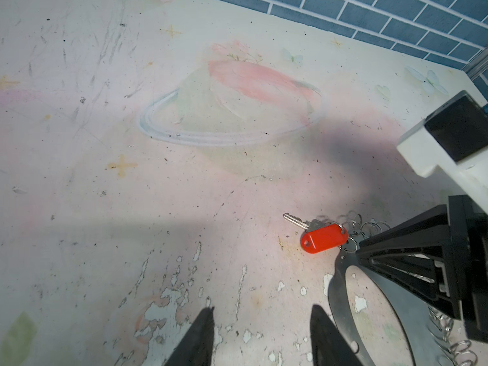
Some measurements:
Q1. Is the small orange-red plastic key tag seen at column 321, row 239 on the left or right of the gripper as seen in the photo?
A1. right

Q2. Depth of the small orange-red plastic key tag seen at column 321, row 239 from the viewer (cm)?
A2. 22.2 cm

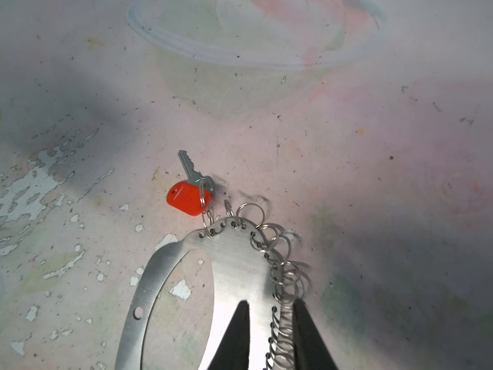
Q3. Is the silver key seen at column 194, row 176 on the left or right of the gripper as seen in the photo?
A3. left

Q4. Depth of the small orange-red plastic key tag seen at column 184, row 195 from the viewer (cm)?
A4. 17.6 cm

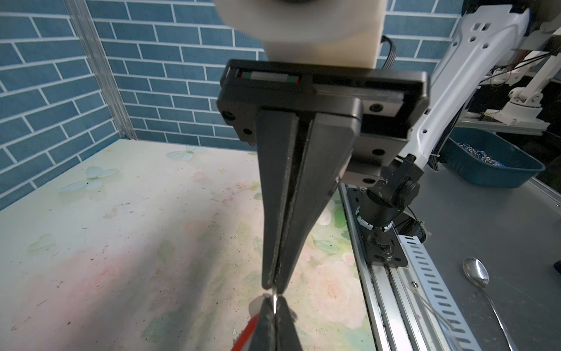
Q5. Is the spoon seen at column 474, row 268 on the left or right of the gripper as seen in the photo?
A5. right

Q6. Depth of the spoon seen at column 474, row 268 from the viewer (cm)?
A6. 32.9 cm

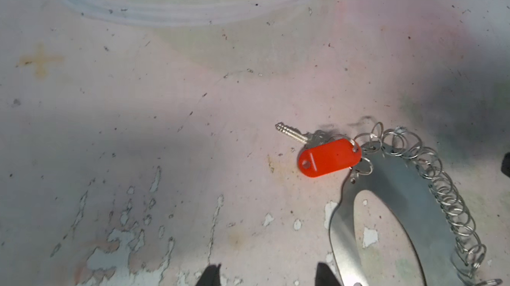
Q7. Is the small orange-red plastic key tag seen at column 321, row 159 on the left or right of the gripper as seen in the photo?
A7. right

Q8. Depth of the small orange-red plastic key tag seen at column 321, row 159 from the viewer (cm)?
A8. 19.5 cm

